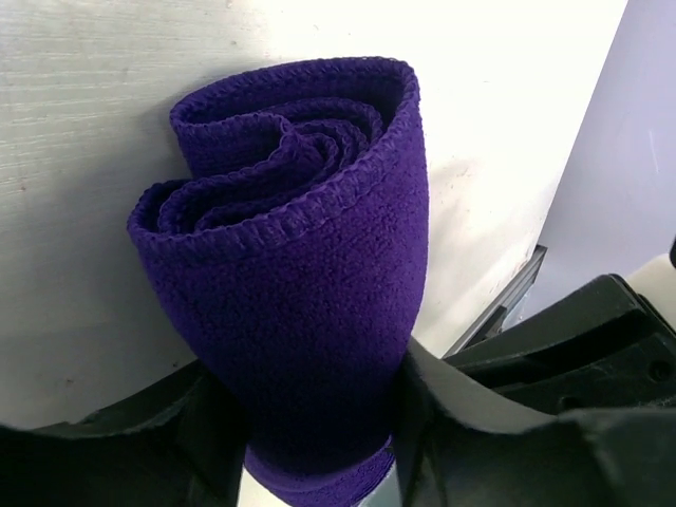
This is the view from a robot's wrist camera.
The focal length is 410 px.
Query: What distance is the point at (377, 440) from the camera at in cm?
Result: 11.4cm
Query: What depth would a depth sensor at the camera report for the point at (116, 71) in cm?
Result: 8.9cm
Query: What's the z-distance of the point at (153, 211) from the camera in cm?
Result: 9.0cm
Query: From where this photo was taken, how far away is the point at (222, 198) in cm?
Result: 9.2cm
Query: What distance is the point at (564, 111) from the camera at in cm?
Result: 44.8cm
Query: the depth at the point at (594, 209) in cm?
Result: 64.9cm
Query: How far is the point at (128, 382) from where the picture was taken in cm?
Result: 12.4cm
Query: Determine the distance from the point at (153, 211) to the point at (377, 440). Use cm.
Result: 8.3cm
